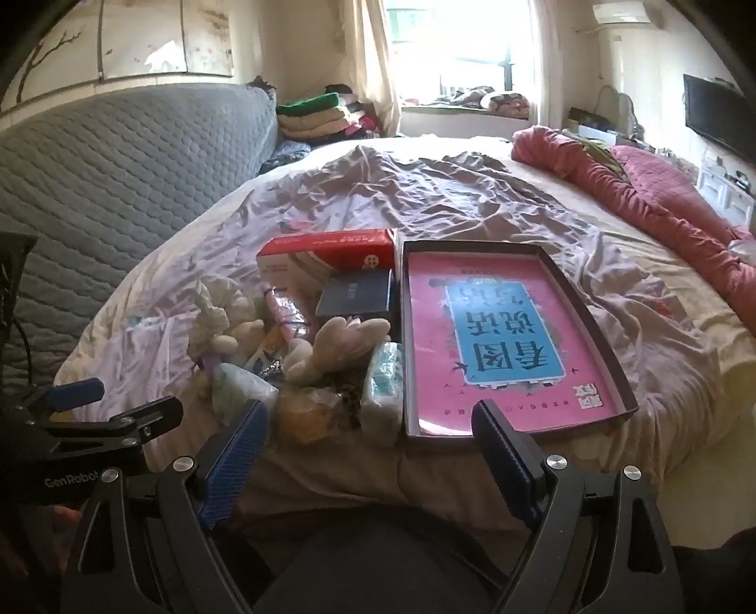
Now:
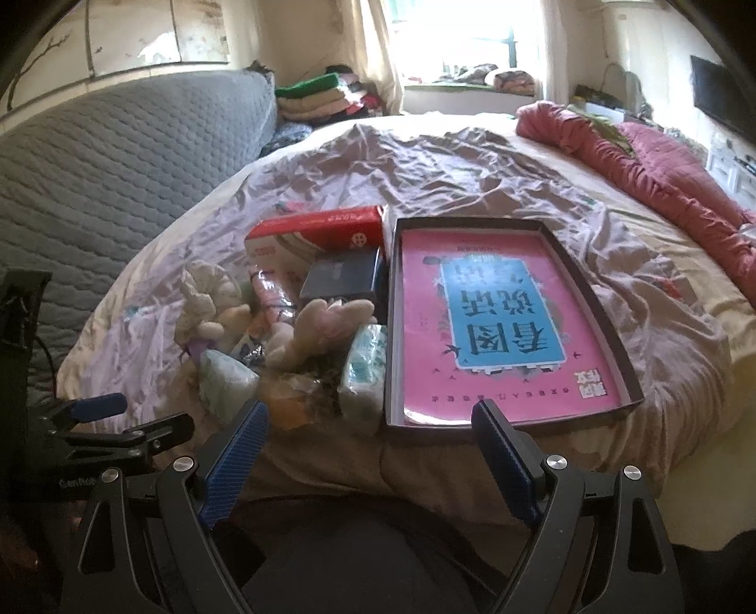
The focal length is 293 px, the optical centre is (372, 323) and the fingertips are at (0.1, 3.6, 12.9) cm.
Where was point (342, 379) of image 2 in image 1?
[364, 393]
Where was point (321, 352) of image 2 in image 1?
[339, 368]
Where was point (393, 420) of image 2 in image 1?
[410, 430]
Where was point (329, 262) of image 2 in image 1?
[343, 282]
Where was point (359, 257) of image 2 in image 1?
[373, 278]
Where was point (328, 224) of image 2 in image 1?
[341, 244]
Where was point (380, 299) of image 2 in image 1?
[394, 318]
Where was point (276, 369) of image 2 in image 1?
[296, 383]
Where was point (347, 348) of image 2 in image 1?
[365, 364]
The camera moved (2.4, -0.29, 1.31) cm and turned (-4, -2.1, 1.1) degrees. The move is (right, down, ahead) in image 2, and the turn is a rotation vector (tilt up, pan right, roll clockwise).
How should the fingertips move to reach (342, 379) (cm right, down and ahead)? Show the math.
Same point in image 1: (364, 393)
Lens distortion: small
Corrected for the turn = (364, 393) rotated by (4, 2.1, -1.1) degrees = (376, 372)
Parallax in x = 376 − 342 = 34 px
Pixels from centre = 376 − 372 = 4 px
Depth = (focal length × move right − pixels from centre × move ahead) / parallax = (293 × 2.4 − 4 × 1.31) / 34 = (703.2 − 5.24) / 34 = 697.96 / 34 = 20.5 cm
Right of the camera = (x − centre x) × depth / focal length = (342 − 372) × 20.5 / 293 = -2.1 cm
Down from the camera = (y − centre y) × depth / focal length = (379 − 323) × 20.5 / 293 = 3.9 cm
Offset = (right, down, depth) − fingertips = (-2.1, 3.9, 20.5) − (0.1, 3.6, 12.9) = (-2.2, 0.3, 7.6) cm
Is that point where the fingertips would close? no
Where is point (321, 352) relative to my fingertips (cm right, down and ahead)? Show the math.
Same point in image 1: (339, 368)
Lens distortion: small
Corrected for the turn = (339, 368) rotated by (4, 2.1, -1.1) degrees = (351, 348)
Parallax in x = 351 − 321 = 30 px
Pixels from centre = 351 − 372 = -21 px
Depth = (focal length × move right − pixels from centre × move ahead) / parallax = (293 × 2.4 − (-21) × 1.31) / 30 = (703.2 − (-27.51)) / 30 = 730.71 / 30 = 24.4 cm
Right of the camera = (x − centre x) × depth / focal length = (321 − 372) × 24.4 / 293 = -4.2 cm
Down from the camera = (y − centre y) × depth / focal length = (352 − 323) × 24.4 / 293 = 2.4 cm
Offset = (right, down, depth) − fingertips = (-4.2, 2.4, 24.4) − (0.1, 3.6, 12.9) = (-4.3, -1.2, 11.5) cm
Is that point where the fingertips would close? no
